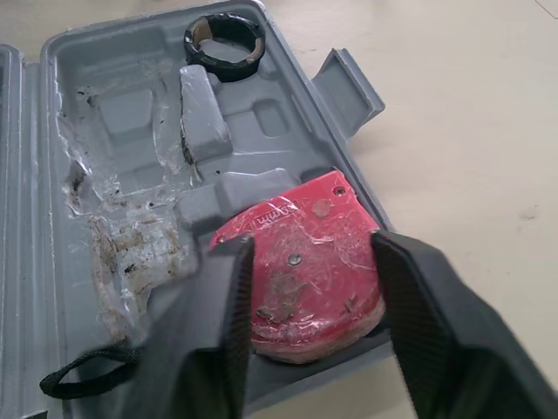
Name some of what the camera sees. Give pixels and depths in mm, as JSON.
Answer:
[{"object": "tape measure", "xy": [306, 291], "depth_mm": 109}, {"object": "tool case", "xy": [132, 113], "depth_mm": 174}]

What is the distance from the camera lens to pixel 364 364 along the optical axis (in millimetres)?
104

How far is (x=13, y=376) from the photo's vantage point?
0.103 metres

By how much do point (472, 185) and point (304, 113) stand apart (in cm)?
8.9

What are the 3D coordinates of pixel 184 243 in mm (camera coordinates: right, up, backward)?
(-40, -14, -138)

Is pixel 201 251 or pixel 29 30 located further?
pixel 29 30

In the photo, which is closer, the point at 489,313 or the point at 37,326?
the point at 489,313

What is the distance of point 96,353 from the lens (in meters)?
0.109

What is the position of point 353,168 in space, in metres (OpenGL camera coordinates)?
(0.029, 0.017, -0.142)

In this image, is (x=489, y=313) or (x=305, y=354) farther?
(x=305, y=354)

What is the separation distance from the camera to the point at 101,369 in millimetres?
109

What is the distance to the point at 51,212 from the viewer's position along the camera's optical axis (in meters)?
0.135

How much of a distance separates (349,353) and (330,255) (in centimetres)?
3.1

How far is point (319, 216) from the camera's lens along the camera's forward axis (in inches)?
4.80

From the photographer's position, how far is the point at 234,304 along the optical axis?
6.7 centimetres

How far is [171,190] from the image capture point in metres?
0.152

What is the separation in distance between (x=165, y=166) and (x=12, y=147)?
0.210 ft

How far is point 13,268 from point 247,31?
161 millimetres
